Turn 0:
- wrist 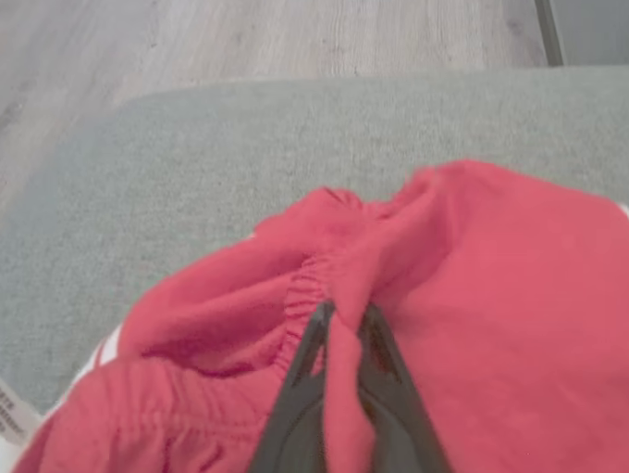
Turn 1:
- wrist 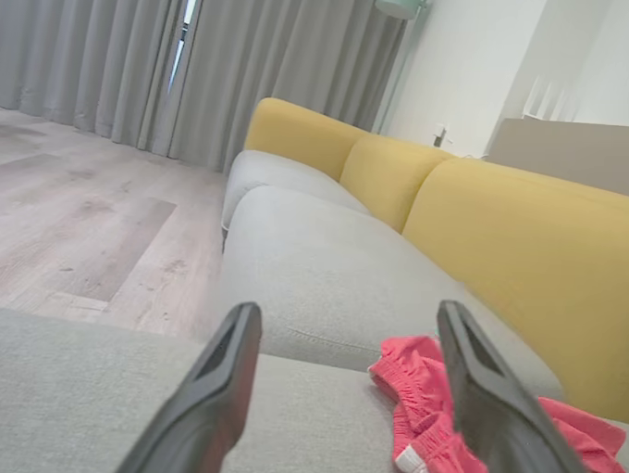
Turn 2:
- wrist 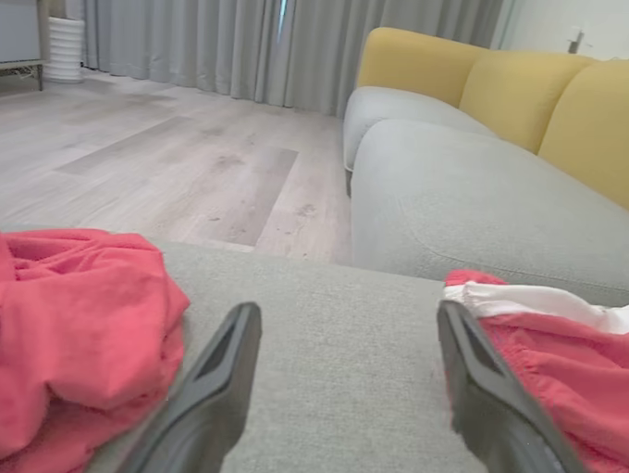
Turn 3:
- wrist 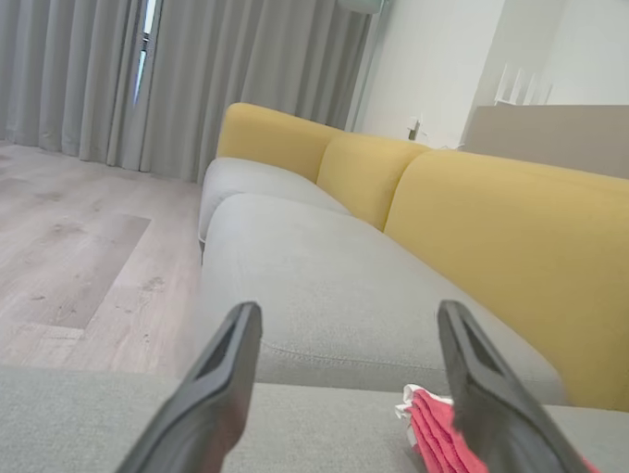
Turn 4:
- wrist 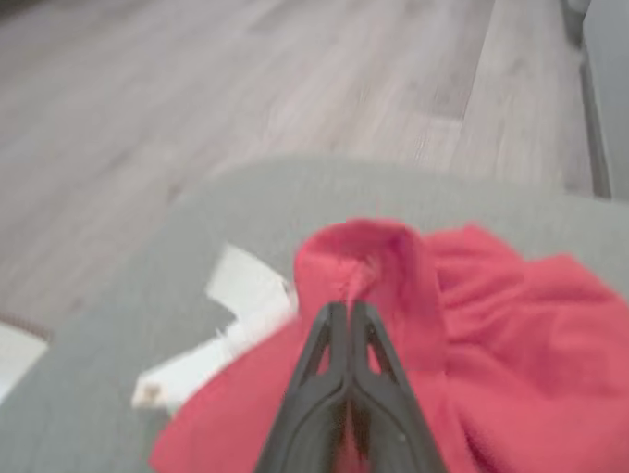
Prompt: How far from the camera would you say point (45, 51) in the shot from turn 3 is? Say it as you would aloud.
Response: Three thousand one hundred seventy-five millimetres.

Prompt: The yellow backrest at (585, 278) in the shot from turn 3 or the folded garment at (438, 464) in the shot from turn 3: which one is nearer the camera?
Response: The folded garment.

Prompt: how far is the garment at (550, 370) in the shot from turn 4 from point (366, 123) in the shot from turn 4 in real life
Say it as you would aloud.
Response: Nine hundred eighty-one millimetres.

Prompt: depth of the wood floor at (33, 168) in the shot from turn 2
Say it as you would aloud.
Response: One thousand five hundred thirty-three millimetres.

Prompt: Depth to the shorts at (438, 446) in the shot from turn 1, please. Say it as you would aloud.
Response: Two hundred seventy-six millimetres.

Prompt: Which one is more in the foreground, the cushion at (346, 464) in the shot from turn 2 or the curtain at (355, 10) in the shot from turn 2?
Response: The cushion.

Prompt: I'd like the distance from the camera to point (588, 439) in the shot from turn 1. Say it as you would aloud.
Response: Three hundred seventy-one millimetres.

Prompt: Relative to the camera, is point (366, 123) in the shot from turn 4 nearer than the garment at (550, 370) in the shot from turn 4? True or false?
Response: False.

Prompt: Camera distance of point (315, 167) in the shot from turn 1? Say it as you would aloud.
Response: Two thousand eight hundred two millimetres.

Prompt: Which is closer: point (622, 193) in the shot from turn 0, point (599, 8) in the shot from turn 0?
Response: Point (622, 193) in the shot from turn 0.

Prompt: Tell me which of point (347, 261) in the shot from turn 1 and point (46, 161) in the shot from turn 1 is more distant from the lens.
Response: Point (46, 161) in the shot from turn 1.

